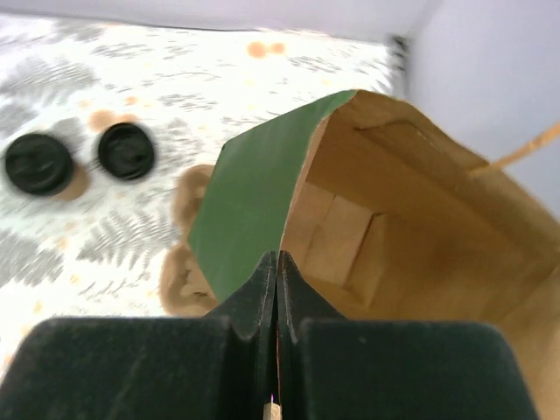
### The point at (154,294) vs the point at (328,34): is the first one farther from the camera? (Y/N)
N

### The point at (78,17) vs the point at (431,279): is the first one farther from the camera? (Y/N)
Y

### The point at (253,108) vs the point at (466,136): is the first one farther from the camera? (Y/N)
Y

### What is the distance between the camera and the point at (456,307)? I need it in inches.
10.6

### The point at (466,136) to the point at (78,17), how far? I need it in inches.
26.4

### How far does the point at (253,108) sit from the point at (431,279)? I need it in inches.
16.7

